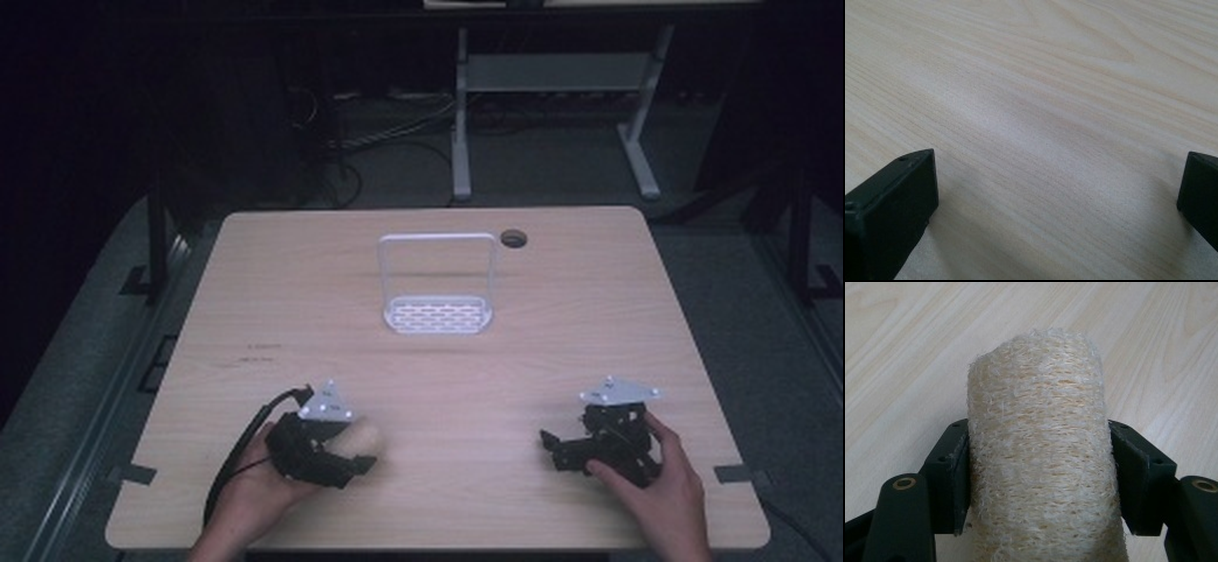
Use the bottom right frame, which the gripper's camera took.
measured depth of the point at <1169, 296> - 18.6cm
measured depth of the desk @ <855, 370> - 13.6cm
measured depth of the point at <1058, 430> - 6.8cm
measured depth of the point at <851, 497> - 11.5cm
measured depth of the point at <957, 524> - 7.1cm
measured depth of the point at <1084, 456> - 6.9cm
